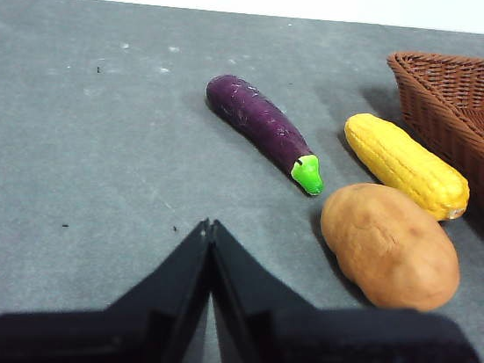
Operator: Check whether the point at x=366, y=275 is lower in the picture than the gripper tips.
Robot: Yes.
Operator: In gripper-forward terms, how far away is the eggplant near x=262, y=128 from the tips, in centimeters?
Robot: Roughly 22.4 cm.
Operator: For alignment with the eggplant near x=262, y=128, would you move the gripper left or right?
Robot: Right.
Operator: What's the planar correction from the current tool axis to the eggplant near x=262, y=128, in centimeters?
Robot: Right 4.7 cm, then down 3.2 cm.
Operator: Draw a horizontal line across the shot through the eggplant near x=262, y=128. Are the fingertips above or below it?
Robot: Below.
